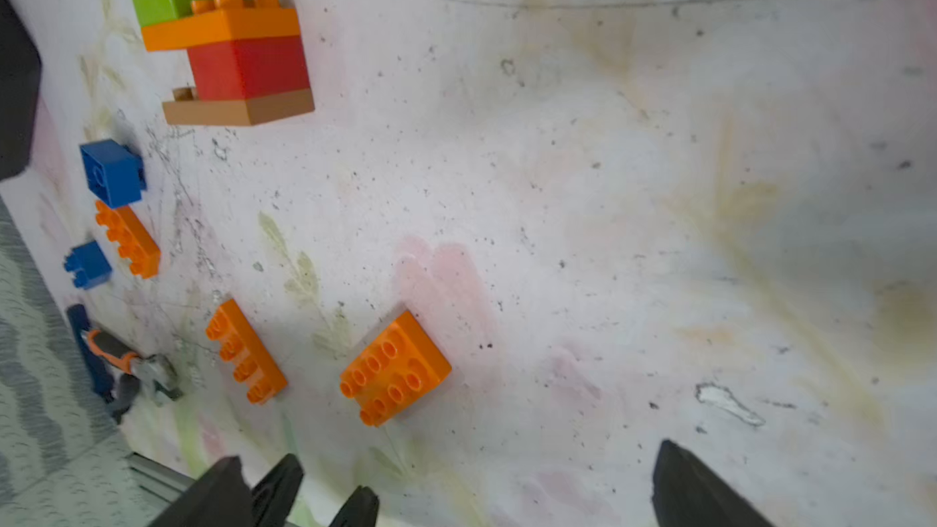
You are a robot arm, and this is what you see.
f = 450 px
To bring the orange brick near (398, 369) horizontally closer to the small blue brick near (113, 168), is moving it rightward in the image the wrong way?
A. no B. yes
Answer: B
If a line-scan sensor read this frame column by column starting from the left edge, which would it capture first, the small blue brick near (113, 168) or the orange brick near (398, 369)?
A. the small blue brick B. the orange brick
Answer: A
